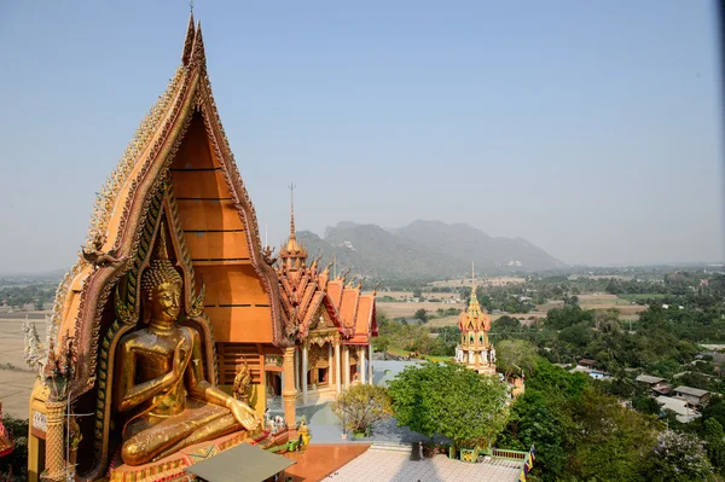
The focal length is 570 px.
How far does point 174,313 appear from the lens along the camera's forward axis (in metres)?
11.2

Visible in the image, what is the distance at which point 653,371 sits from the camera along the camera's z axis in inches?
1709

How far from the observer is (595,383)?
30859mm

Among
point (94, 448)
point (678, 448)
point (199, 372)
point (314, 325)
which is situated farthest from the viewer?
point (314, 325)

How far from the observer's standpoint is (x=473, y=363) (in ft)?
83.4

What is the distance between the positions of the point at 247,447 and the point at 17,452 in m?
6.84

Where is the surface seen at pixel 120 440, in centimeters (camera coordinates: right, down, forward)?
(-461, 379, 1080)

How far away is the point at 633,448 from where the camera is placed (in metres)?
16.2

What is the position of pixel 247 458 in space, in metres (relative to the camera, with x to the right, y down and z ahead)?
(-2.17, 4.08, 10.66)

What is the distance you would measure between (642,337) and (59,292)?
2154 inches

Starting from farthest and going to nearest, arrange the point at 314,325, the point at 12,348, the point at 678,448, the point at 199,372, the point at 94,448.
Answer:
the point at 12,348 > the point at 314,325 > the point at 678,448 > the point at 199,372 > the point at 94,448

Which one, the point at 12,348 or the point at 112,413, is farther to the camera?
the point at 12,348

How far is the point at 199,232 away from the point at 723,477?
50.3 feet

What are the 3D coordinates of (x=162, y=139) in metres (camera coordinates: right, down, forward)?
(-3.83, -1.94, 10.86)

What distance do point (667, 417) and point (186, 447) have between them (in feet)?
82.4

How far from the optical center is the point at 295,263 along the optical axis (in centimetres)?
2398

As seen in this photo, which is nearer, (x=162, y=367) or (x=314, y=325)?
(x=162, y=367)

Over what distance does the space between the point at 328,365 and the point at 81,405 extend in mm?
13436

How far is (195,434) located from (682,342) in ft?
181

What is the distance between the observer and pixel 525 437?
55.0 feet

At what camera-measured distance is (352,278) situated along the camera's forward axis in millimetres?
25188

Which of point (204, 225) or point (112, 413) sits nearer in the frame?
point (112, 413)

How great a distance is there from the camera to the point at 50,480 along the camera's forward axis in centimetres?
868
